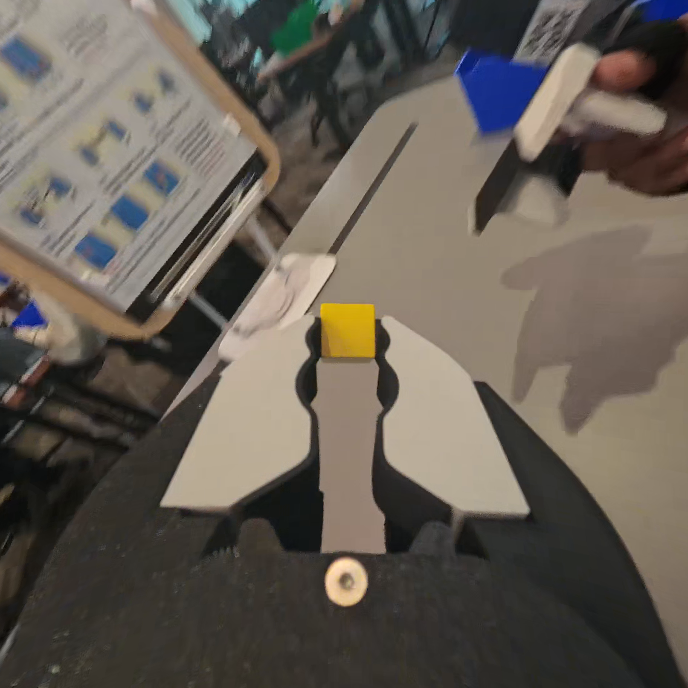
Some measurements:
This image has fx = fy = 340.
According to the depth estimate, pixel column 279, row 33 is 2054 mm from the camera.
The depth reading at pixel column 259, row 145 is 491 mm.
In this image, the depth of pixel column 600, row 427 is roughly 254 mm.
